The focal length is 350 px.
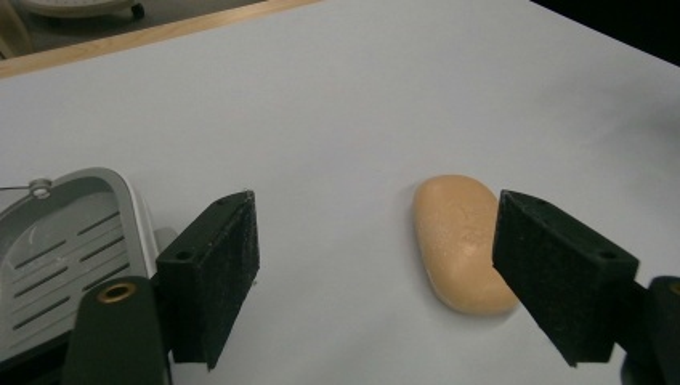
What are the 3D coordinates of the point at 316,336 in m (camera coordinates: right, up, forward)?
(-0.012, -0.075, 0.182)

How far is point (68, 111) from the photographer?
28.3cm

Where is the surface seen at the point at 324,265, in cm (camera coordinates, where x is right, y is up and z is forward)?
(-0.9, -4.3, 20.7)

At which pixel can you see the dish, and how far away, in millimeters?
(64, 241), 173 millimeters

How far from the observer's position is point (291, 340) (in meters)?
0.180

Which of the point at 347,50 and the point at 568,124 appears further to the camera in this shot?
the point at 347,50

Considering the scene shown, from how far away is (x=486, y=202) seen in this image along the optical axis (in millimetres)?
212

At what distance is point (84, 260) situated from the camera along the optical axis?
165 millimetres

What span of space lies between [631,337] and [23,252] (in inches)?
9.41

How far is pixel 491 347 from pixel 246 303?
0.133 m

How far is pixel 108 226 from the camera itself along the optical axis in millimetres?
172

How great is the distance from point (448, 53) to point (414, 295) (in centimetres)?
27.3

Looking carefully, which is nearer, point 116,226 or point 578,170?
point 116,226

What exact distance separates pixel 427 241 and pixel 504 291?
0.153 feet

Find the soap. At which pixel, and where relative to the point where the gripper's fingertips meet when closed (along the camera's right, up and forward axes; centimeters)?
(467, 241), offset (6.1, -1.9, 7.8)

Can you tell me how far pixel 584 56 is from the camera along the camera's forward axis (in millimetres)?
372

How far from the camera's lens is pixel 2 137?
261mm

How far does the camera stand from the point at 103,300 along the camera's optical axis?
62 mm

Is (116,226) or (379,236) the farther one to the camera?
(379,236)
